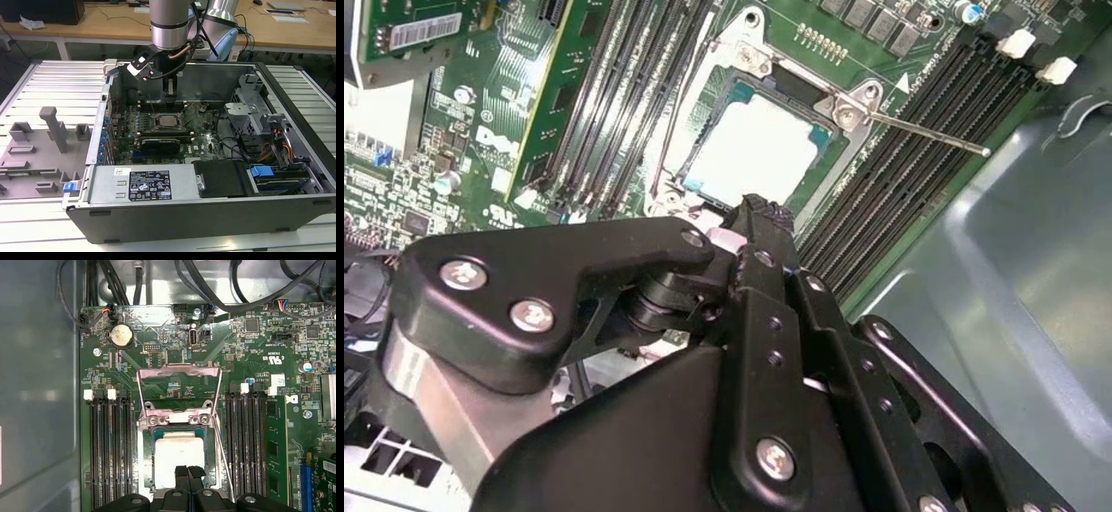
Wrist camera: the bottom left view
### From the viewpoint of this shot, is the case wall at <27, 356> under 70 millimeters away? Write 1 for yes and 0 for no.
0

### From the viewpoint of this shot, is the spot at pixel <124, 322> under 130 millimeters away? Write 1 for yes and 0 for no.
0

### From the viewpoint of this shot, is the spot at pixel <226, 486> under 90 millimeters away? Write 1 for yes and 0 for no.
0

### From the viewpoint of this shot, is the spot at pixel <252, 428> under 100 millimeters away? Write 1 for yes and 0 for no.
0

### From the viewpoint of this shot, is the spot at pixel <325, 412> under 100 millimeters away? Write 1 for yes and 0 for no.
0

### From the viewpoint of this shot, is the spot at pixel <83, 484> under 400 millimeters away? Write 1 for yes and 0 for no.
1

